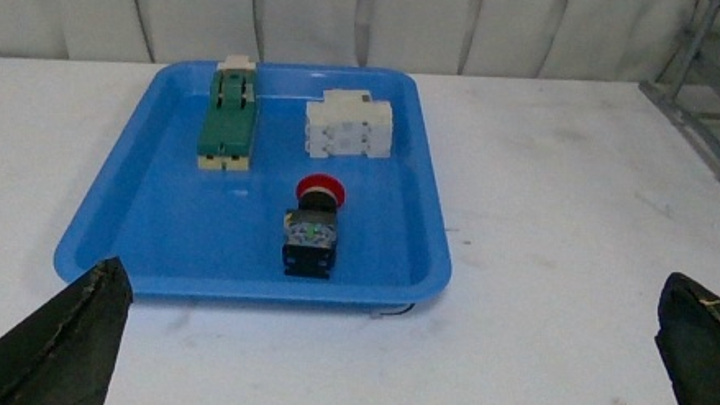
Operator: For the next grasp on the button seen at 314,227, shift left or shift right?
Robot: left
Operator: In gripper-forward terms, how far away is the button seen at 314,227 from the tips? No need to be exact. Write numbers in words.
Robot: twenty-eight centimetres
